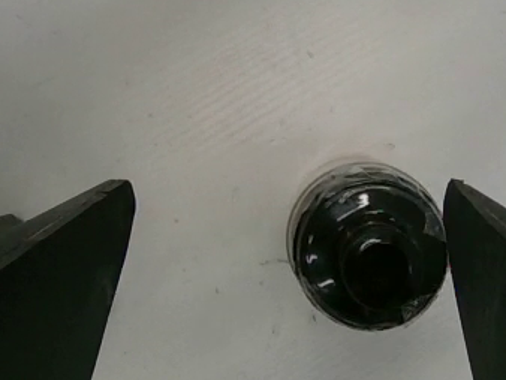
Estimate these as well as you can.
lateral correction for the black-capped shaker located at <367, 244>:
Right
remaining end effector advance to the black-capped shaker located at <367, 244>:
0.4 in
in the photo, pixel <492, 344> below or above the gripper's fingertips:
Below
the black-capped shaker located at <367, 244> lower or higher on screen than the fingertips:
Lower
